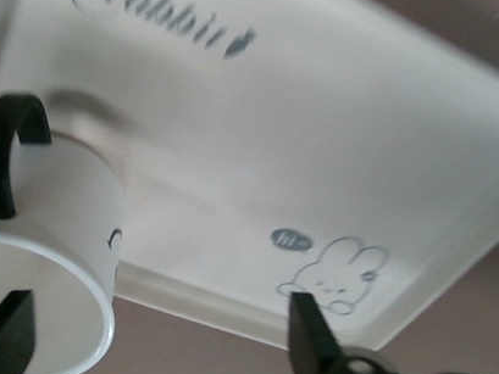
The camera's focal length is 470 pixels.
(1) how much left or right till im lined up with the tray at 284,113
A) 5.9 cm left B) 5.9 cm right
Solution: B
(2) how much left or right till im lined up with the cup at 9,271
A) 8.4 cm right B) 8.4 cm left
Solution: B
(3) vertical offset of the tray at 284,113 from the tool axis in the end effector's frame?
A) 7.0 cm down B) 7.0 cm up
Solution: B
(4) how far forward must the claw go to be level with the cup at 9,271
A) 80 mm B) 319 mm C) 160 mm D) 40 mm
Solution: A
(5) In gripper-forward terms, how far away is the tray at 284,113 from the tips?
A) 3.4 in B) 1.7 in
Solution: A
